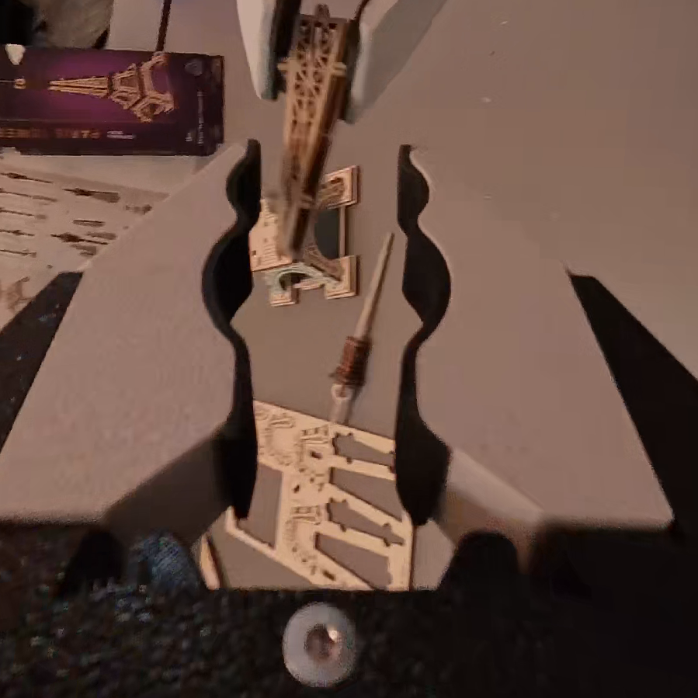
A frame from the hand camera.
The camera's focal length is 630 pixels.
**Question:** Identify whichever of the spot at (588, 112) and the spot at (8, 414) lies farther from the camera.
**Answer:** spot at (588, 112)

**Question:** Compare the depth of the spot at (168, 221) and the spot at (508, 565). Which is farther?
**Answer:** spot at (168, 221)

**Question:** Is the spot at (664, 300) more in the foreground than the spot at (508, 423)? Reply YES or NO.
**Answer:** NO

**Question:** Give me the range from the camera to the spot at (308, 63). In centimetres, please. Digits only.
**Answer:** 14.0

**Question:** I'd like to know the distance between the spot at (588, 112) and the spot at (308, 63). In centimetres, please. Digits only.
**Answer:** 18.3

